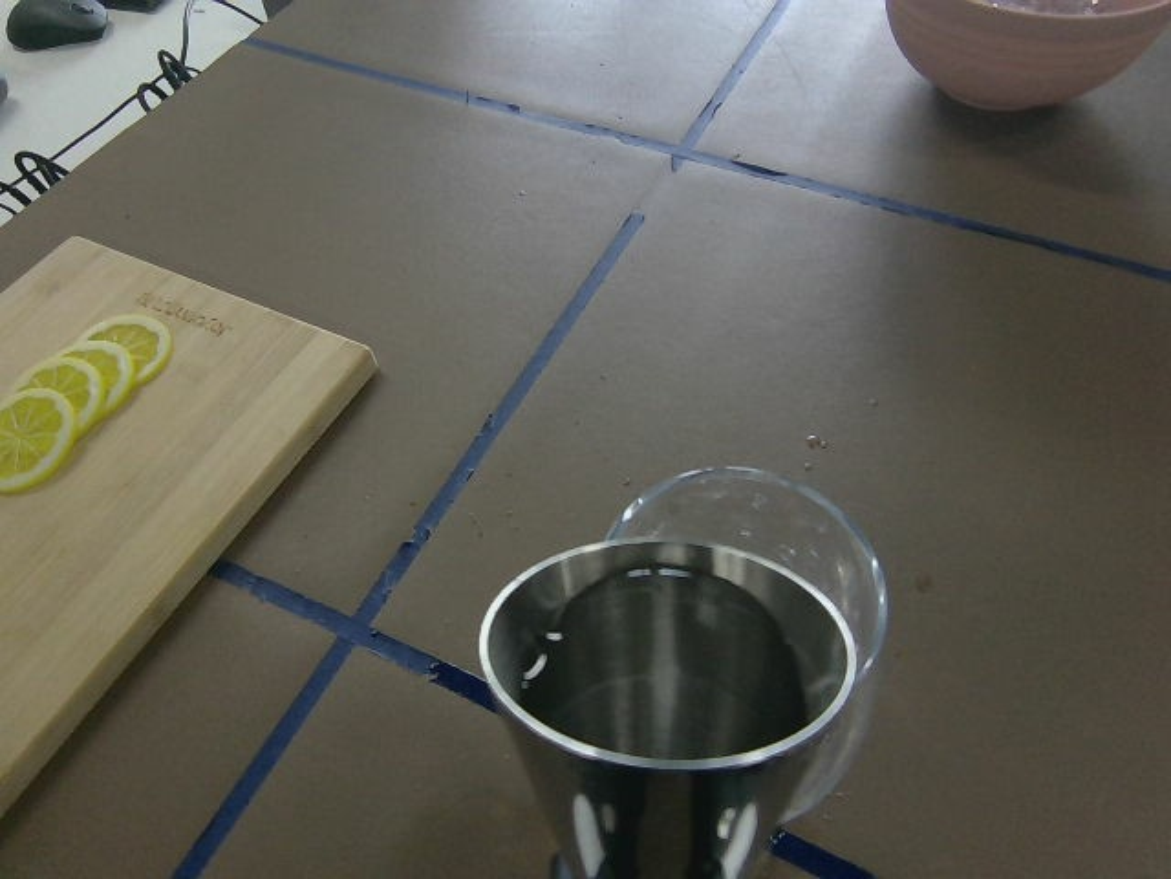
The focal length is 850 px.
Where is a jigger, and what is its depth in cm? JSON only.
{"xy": [672, 678], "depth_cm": 21.0}
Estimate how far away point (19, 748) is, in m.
0.353
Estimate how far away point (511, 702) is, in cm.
18.6
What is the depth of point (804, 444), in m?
0.443
